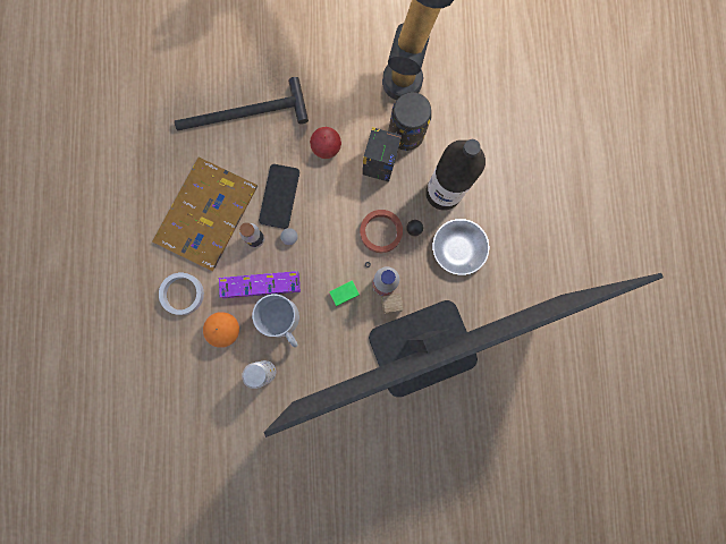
Q1. Need depth of the bottle at (386, 281) from the camera.
[A] 112cm [B] 236cm
A1. A

Q2. From this vantage point, how far off is the phone at (279, 196)?
[A] 129cm [B] 269cm [C] 62cm [D] 29cm
A2. A

Q3. From the camera's point of view, is the box at (380, 154) more than 300cm away?
[A] No [B] Yes
A3. A

Q4. camera to the hammer at (252, 110) distance pls
[A] 130cm [B] 241cm
A4. A

Q5. What distance separates the phone at (279, 196) from the bottle at (386, 281)?
[A] 21cm [B] 36cm
A5. B

